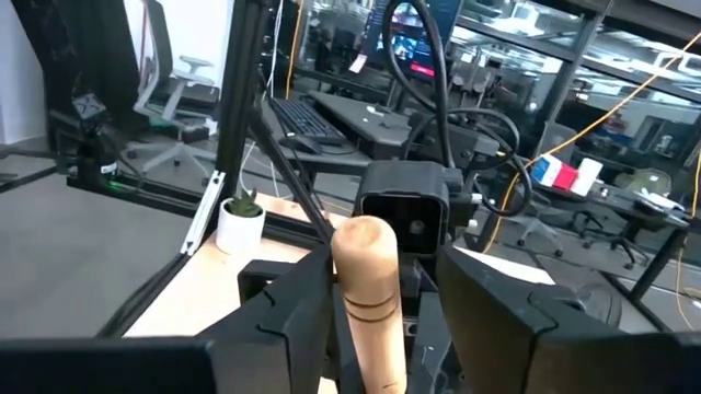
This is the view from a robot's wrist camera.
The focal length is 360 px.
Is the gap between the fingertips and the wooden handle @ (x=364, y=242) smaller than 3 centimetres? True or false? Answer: true
